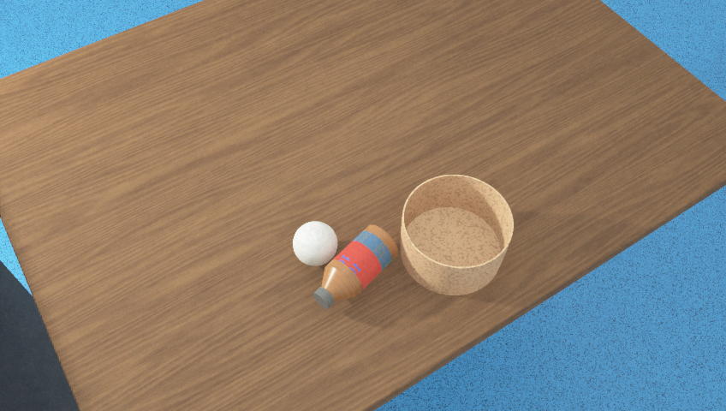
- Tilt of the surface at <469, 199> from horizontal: 89°
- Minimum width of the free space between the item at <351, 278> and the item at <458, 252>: 0.7 centimetres
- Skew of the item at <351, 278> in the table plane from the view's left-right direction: 48°
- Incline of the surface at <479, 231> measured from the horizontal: 0°
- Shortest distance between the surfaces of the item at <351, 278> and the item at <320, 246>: 0.6 centimetres
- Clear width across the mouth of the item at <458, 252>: 15.5 centimetres
